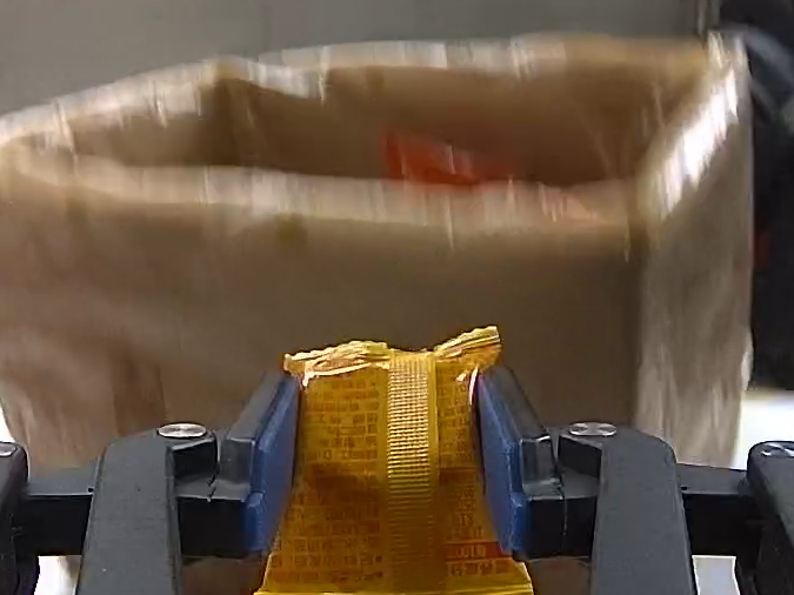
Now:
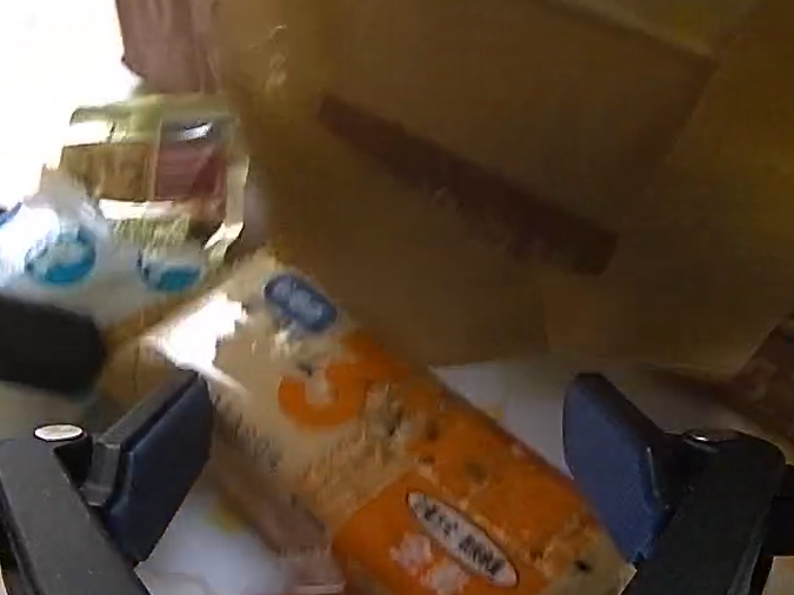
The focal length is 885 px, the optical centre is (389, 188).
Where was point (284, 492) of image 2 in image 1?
out of view
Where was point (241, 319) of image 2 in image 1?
out of view
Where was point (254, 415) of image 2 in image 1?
out of view
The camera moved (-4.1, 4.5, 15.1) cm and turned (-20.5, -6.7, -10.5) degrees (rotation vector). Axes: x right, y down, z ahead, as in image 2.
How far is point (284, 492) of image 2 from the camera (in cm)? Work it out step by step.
Match in image 1: out of view, so can't triangulate
Estimated depth ~ 12.5 cm
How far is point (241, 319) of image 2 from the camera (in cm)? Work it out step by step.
Match in image 1: out of view, so can't triangulate
Estimated depth ~ 15.4 cm
